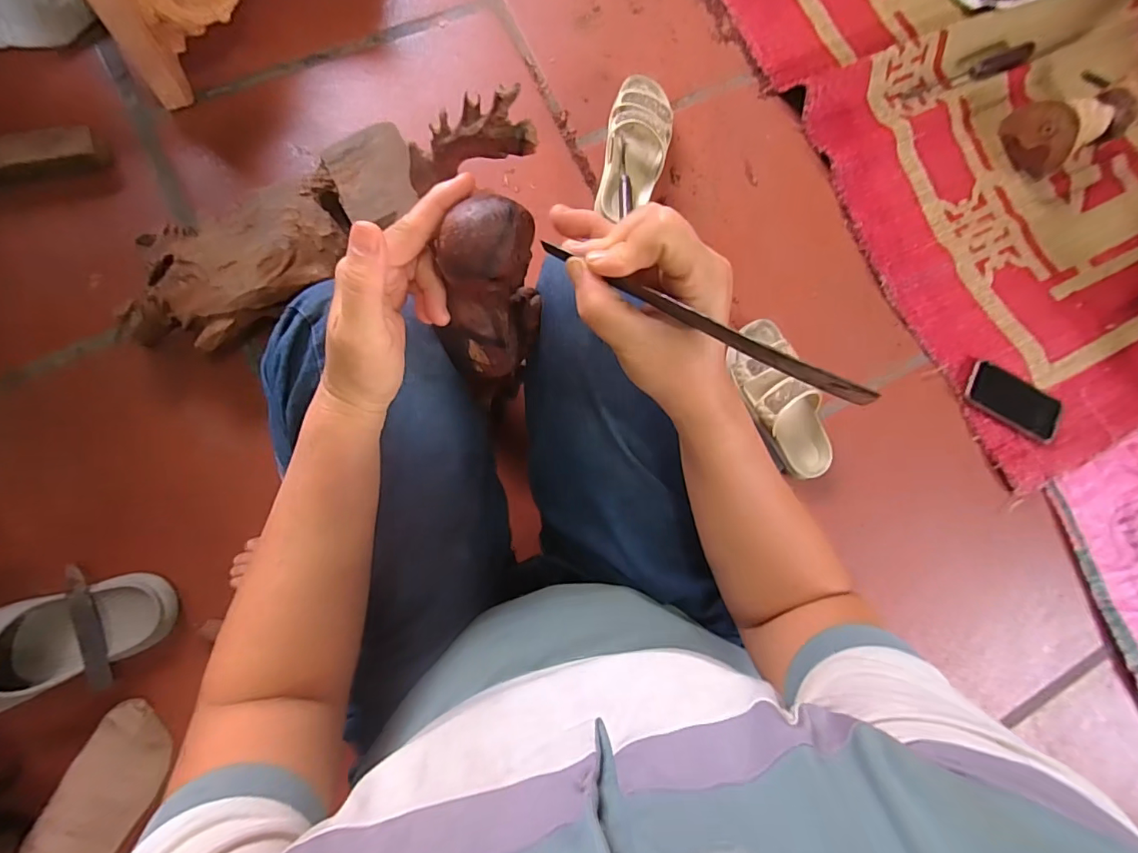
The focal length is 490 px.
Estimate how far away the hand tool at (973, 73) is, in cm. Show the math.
Opposite edges: (897, 98), (1035, 48)
Real size across the view ≈ 24.1 cm
Apparent size = √((1035 − 897)² + (98 − 48)²) = 147 px
Depth = focal length × real size / apparent size = 490 × 24.1 / 147 = 80.3 cm
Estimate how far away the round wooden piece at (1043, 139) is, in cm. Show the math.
Opposite edges: (997, 132), (1078, 132)
Real size across the view ≈ 12.8 cm
Apparent size = 1078 − 997 = 81 px
Depth = focal length × real size / apparent size = 490 × 12.8 / 81 = 77.4 cm
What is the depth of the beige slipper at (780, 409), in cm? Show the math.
Opposite edges: (743, 326), (823, 476)
Real size across the view ≈ 23.7 cm
Apparent size = √((823 − 743)² + (476 − 326)²) = 170 px
Depth = focal length × real size / apparent size = 490 × 23.7 / 170 = 68.3 cm
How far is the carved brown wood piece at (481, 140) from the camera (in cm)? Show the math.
Opposite edges: (410, 176), (535, 128)
Real size across the view ≈ 7.4 cm
Apparent size = √((535 − 410)² + (176 − 128)²) = 134 px
Depth = focal length × real size / apparent size = 490 × 7.4 / 134 = 27.1 cm
